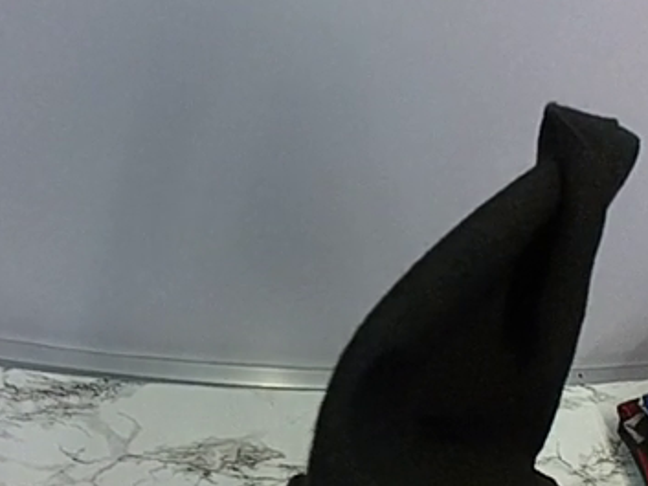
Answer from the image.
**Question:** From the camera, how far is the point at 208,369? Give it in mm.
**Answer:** 550 mm

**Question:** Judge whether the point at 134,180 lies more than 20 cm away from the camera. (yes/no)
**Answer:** yes

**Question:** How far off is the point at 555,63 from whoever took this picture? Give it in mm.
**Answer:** 369 mm

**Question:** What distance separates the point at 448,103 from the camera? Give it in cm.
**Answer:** 38.6 cm

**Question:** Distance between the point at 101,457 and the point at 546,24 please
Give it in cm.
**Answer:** 46.0 cm

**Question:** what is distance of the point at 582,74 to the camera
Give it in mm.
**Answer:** 376 mm

